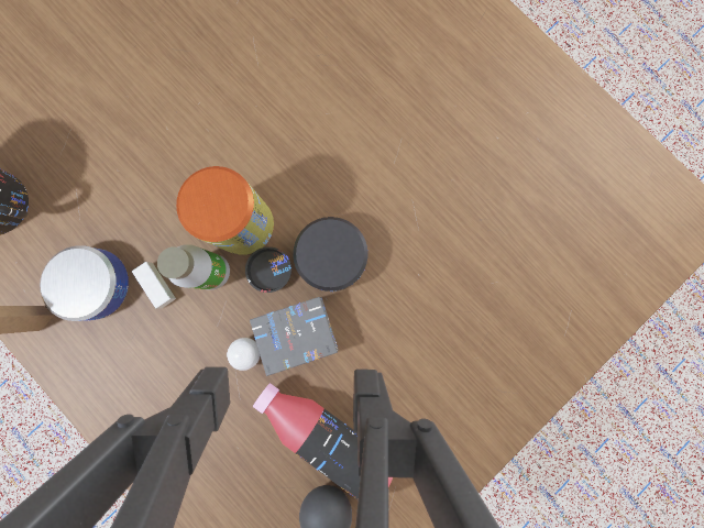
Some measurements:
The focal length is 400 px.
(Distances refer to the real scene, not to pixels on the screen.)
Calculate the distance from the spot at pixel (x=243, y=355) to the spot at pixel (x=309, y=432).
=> roughly 4.2 inches
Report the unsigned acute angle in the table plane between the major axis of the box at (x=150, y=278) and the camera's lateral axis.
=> roughly 55 degrees
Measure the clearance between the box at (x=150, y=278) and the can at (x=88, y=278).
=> roughly 0.4 inches
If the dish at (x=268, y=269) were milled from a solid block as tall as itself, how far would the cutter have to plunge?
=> roughly 0.4 inches
